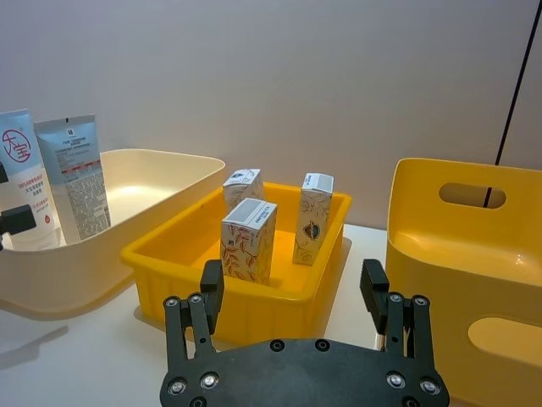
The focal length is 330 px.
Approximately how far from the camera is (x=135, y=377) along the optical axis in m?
0.264

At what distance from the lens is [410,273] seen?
0.217 metres

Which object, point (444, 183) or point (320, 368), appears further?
point (444, 183)

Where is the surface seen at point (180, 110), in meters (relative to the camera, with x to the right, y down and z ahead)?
(-0.158, -0.160, 0.572)

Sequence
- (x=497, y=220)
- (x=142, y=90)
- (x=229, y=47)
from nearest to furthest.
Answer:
(x=497, y=220)
(x=229, y=47)
(x=142, y=90)

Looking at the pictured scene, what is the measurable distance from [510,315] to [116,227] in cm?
33.2

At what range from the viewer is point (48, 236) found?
428 mm

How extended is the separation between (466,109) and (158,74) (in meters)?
0.473

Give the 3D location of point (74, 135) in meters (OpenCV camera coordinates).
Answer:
(-0.221, -0.076, 0.368)

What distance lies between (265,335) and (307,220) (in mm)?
151

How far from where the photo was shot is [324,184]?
1.274ft

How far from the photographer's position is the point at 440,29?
40.2 cm

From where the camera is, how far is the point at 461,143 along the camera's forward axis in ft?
1.438

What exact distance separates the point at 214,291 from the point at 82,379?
0.188m

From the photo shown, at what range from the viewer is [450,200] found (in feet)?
1.541

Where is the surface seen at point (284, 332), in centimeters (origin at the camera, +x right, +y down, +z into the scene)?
(0.9, 10.3, 26.5)

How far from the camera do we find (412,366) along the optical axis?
0.357 ft

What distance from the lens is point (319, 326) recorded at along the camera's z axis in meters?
0.320

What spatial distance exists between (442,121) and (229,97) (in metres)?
0.313

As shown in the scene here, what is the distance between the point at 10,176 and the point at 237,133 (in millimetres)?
309

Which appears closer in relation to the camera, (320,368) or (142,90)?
(320,368)

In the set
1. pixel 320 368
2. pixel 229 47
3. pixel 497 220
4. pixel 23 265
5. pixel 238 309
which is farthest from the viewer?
pixel 229 47

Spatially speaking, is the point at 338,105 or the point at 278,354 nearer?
the point at 278,354
